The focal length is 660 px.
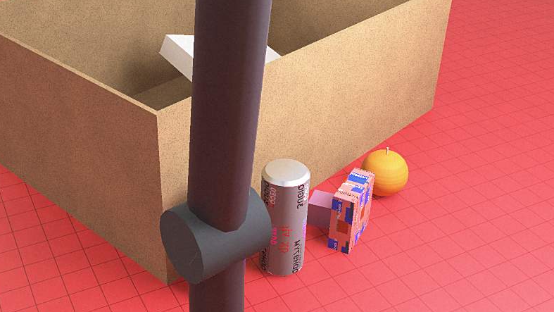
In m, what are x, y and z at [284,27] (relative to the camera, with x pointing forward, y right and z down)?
(1.289, 0.015, -0.251)

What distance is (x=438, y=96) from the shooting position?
1187 millimetres

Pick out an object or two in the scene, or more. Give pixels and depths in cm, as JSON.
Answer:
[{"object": "block", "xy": [319, 209], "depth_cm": 84.1}, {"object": "box", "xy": [350, 210], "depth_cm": 77.6}, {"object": "can", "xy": [285, 215], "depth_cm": 72.0}]

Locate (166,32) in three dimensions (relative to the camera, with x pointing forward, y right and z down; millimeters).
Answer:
(1141, -191, -215)

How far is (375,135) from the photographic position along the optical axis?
1016 millimetres

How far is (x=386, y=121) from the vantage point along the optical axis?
1026 millimetres

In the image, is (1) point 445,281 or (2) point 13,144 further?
(2) point 13,144

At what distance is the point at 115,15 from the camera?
104.4 centimetres

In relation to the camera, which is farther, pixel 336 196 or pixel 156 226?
pixel 336 196

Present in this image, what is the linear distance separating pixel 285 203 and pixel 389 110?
14.57 inches

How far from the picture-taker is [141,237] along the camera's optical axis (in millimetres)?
751

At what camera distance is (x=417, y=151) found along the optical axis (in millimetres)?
1024

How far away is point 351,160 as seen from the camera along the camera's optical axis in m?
0.99

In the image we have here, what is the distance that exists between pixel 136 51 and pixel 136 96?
79mm

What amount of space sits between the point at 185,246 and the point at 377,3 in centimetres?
73.4

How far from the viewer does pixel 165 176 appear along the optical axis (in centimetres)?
67.9

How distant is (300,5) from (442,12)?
0.993 ft

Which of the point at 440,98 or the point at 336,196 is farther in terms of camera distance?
the point at 440,98
